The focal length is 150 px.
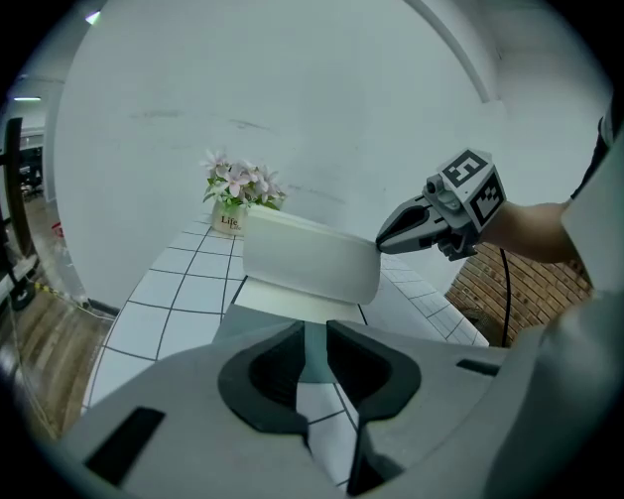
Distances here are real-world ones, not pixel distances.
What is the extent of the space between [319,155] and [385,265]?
0.456m

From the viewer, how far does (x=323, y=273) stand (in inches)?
8.60

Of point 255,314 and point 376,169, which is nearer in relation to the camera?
point 255,314

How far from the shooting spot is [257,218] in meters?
0.199

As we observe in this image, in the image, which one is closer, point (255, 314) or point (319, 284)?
point (255, 314)

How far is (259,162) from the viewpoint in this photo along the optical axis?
420mm

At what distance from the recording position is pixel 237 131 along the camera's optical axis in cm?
35.5

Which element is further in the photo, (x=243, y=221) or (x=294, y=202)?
(x=294, y=202)

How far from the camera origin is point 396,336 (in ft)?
0.227

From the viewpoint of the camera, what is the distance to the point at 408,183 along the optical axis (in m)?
0.615

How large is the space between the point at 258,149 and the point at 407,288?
632 mm

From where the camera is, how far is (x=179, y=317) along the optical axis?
139mm

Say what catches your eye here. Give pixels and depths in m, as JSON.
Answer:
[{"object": "grey cover", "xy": [234, 314], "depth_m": 0.177}]

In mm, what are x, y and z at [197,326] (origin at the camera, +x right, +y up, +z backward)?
(-136, -93, -142)

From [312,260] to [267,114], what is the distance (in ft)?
1.552

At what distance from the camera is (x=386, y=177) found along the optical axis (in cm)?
57.1

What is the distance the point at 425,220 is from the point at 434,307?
34.4 centimetres

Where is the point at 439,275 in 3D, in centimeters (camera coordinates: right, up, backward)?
(103.1, -21.0, -98.4)
